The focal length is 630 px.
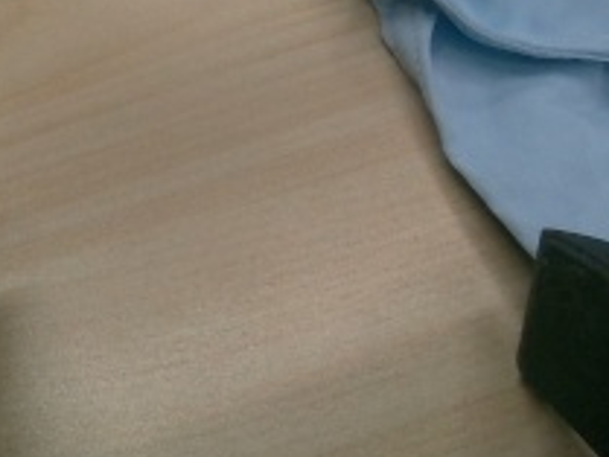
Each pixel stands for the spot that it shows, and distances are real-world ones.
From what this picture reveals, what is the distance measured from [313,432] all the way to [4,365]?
50mm

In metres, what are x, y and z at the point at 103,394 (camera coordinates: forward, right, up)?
(0.096, -0.032, -0.026)

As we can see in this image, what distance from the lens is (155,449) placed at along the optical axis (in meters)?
0.094

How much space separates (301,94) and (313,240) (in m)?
0.033

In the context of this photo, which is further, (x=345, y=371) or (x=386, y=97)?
(x=386, y=97)

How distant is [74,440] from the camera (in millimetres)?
92

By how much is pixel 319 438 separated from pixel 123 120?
6.8cm

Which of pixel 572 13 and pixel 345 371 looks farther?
pixel 572 13

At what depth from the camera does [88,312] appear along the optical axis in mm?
101

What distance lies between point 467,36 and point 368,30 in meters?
0.020

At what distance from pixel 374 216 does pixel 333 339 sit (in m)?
0.025

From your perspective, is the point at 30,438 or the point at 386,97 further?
the point at 386,97

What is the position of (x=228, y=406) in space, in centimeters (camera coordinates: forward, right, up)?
(9.9, -1.2, -2.8)

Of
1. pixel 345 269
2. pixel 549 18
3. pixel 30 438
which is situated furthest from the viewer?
pixel 549 18

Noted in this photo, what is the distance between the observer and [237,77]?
0.129 meters

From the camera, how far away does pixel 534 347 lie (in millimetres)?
94

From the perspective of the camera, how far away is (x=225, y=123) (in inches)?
4.84

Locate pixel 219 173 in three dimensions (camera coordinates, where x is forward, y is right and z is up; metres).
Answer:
(0.118, -0.016, 0.010)

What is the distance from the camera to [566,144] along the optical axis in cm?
12.5

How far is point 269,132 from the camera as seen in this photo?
0.124 m

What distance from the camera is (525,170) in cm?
12.2

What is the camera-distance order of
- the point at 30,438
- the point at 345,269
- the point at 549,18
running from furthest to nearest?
the point at 549,18
the point at 345,269
the point at 30,438
